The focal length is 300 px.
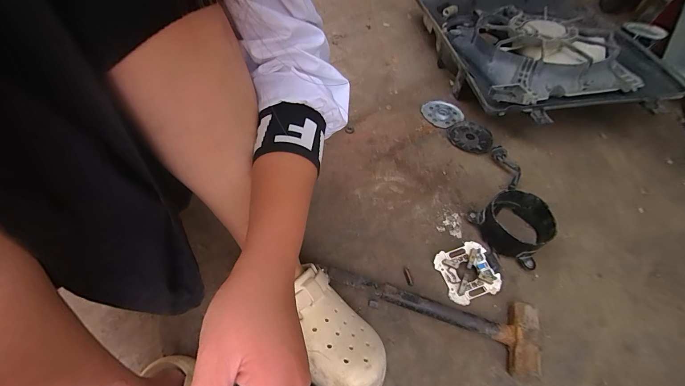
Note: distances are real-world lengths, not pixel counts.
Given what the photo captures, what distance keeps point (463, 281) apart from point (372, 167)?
0.293 m

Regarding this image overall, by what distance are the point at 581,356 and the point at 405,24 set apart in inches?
43.67

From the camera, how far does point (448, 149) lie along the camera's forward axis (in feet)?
2.359

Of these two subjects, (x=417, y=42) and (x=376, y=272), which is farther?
(x=417, y=42)

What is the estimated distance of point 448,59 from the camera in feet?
2.809

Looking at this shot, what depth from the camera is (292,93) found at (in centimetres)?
27.3

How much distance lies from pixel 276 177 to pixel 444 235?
41.3 centimetres

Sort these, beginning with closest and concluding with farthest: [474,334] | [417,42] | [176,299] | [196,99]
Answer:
[196,99], [176,299], [474,334], [417,42]

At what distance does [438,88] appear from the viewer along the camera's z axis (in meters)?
0.877

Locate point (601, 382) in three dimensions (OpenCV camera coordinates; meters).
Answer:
(0.366, 0.267, 0.430)

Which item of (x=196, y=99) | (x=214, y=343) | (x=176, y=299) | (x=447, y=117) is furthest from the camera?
(x=447, y=117)

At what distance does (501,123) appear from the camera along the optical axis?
2.415 ft

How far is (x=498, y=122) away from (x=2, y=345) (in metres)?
0.848

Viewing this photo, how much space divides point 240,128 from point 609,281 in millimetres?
636

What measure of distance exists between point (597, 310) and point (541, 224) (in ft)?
0.510

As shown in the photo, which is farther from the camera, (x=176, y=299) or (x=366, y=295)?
(x=366, y=295)

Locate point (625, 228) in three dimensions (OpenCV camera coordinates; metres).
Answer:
(0.539, 0.067, 0.579)

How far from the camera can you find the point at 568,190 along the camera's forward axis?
670mm

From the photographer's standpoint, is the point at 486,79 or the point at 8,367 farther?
the point at 486,79

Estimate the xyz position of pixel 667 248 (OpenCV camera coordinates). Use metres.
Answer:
(0.583, 0.099, 0.546)

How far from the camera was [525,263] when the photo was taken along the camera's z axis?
525 mm

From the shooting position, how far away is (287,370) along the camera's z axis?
168 mm

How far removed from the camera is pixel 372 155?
69.1cm
